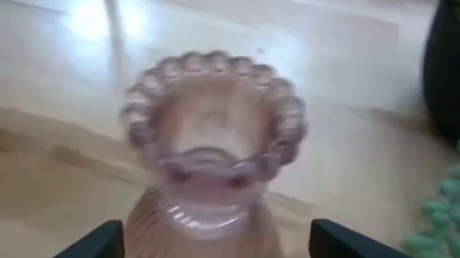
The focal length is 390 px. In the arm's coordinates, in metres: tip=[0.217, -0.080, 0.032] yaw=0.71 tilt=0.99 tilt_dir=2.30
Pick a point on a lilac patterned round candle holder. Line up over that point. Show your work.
Lilac patterned round candle holder: at (213, 114)
Where the gripper would land: (225, 240)
Gap right in the picture: about -0.004 m
Gap up in the picture: about 0.019 m
Picture right, in the arm's axes = (cos(yaw), sin(yaw)) = (cos(0.71), sin(0.71)) = (0.758, 0.652)
Picture up, in the arm's axes = (-sin(yaw), cos(yaw)) = (-0.652, 0.758)
Move = gap right * picture right + gap up * picture up = -0.004 * (0.758, 0.652) + 0.019 * (-0.652, 0.758) = (-0.015, 0.012) m
Goal = tip + move = (0.217, -0.080) + (-0.015, 0.012) = (0.202, -0.068) m
Length of the move = sqrt((-0.015)^2 + 0.012^2) = 0.019 m
Lined up already (within 0.02 m)? 0.019 < 0.02, so yes
